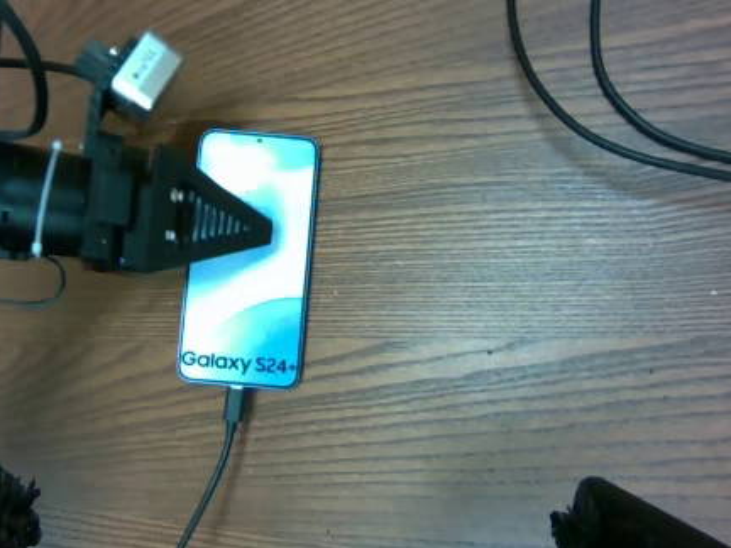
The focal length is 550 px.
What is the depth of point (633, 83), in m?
0.29
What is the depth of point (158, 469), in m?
0.38
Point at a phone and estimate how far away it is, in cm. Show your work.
Pixel: (246, 295)
Endpoints: (238, 384), (259, 134)
Apparent size = sqrt((259 - 238)^2 + (384 - 134)^2) = 251 px
Physical size: about 15.9 cm
Distance from the camera = focal length * physical size / apparent size = 550 * 15.9 / 251 = 34.8 cm
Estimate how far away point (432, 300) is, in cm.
31.8
